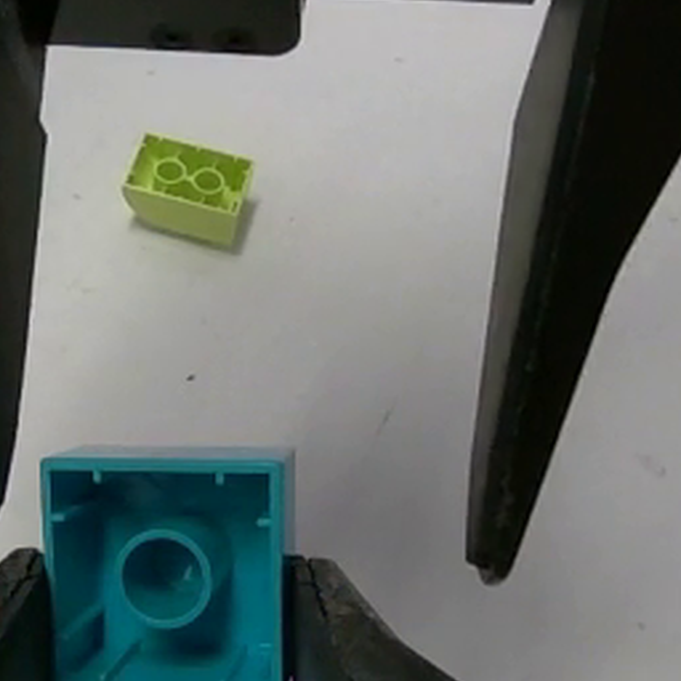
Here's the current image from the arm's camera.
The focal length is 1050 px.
If the photo were rotated 180 degrees, which side would the lime green brick at 187,187 end up on, right or left?
[A] right [B] left
Answer: A
If this photo were cropped to just its right half, would most of the lime green brick at 187,187 survive the crop?
[A] no [B] yes
Answer: A
